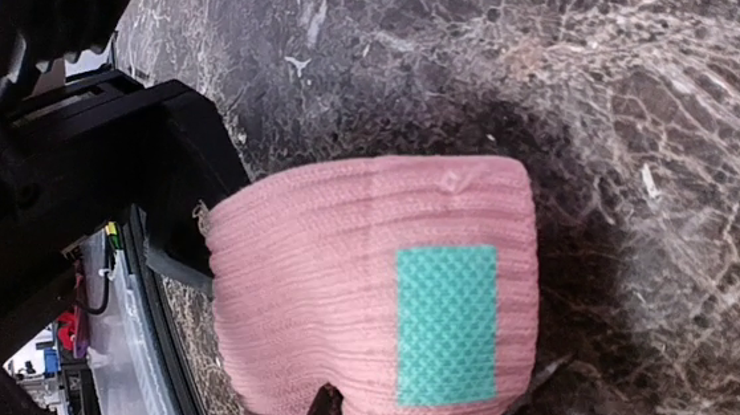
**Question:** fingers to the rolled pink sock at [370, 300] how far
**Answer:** 2.6cm.

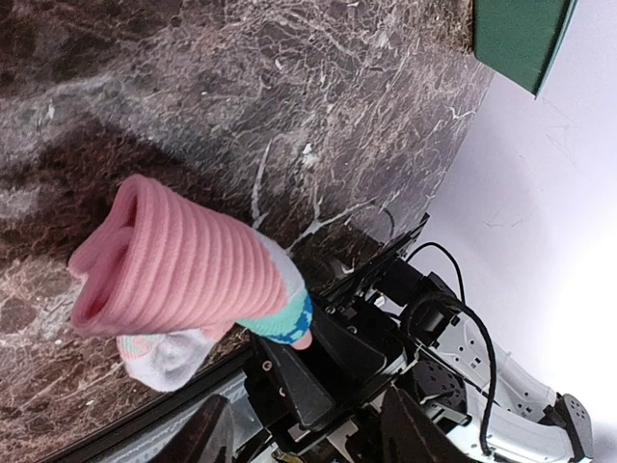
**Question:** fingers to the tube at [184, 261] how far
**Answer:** 5.5cm.

